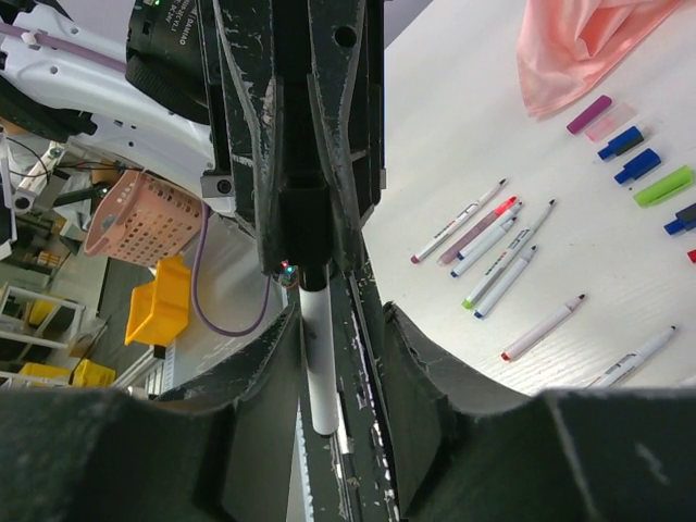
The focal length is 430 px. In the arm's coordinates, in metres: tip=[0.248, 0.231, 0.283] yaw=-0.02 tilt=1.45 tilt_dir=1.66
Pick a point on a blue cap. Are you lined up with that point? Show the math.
Blue cap: at (646, 160)
Going straight down, the gripper lands at: (581, 412)
Error right in the image ~ 0.102 m
Error up in the image ~ 0.188 m
Image right, in the arm's axes = (cos(yaw), sin(yaw)) = (cos(-0.02), sin(-0.02)) = (1.000, -0.020)
Image up, in the arm's axes = (-sin(yaw), cos(yaw)) = (0.020, 1.000)
Move = error right * image right + error up * image up = 0.102 * (1.000, -0.020) + 0.188 * (0.020, 1.000) = (0.106, 0.186) m
Target = tip + move = (0.248, 0.231) + (0.106, 0.186) = (0.354, 0.417) m
Length of the move = sqrt(0.106**2 + 0.186**2) = 0.214 m
Lined up (within 0.02 m)? 0.214 >= 0.02, so no
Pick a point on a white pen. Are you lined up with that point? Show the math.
White pen: at (472, 209)
Going straight down, the gripper lands at: (581, 412)
Error right in the image ~ -0.055 m
Error up in the image ~ 0.219 m
Image right, in the arm's axes = (cos(yaw), sin(yaw)) = (cos(-0.02), sin(-0.02)) = (1.000, -0.020)
Image up, in the arm's axes = (-sin(yaw), cos(yaw)) = (0.020, 1.000)
Move = error right * image right + error up * image up = -0.055 * (1.000, -0.020) + 0.219 * (0.020, 1.000) = (-0.051, 0.220) m
Target = tip + move = (0.248, 0.231) + (-0.051, 0.220) = (0.197, 0.451) m
Length of the move = sqrt((-0.051)**2 + 0.220**2) = 0.226 m
Lined up (within 0.02 m)? 0.226 >= 0.02, so no
